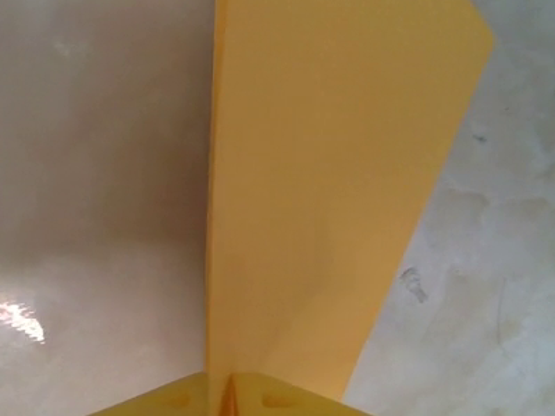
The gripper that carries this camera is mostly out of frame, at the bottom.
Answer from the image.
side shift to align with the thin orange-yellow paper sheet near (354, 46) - right by 2.8 centimetres
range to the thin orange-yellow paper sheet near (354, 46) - 12.0 centimetres
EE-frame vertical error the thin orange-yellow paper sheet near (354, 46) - up by 4.9 centimetres
